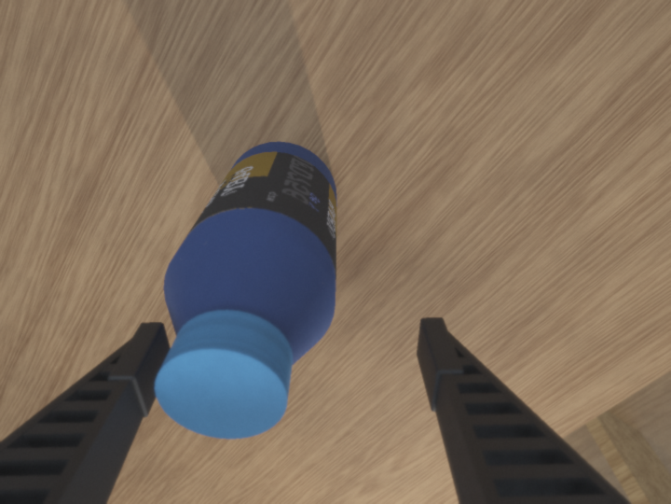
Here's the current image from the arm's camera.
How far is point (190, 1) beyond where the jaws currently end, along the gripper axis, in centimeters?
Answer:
approximately 9.7 centimetres
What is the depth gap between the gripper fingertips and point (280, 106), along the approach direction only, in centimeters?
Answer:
approximately 9.6 centimetres
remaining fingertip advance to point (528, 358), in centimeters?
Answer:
approximately 9.6 centimetres
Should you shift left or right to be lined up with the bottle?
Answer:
left
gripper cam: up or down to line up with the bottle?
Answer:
up
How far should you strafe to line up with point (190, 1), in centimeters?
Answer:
left 4.1 centimetres
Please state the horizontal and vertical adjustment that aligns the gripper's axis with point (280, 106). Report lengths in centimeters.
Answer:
left 1.0 centimetres, then up 4.2 centimetres
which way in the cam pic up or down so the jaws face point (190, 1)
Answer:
up
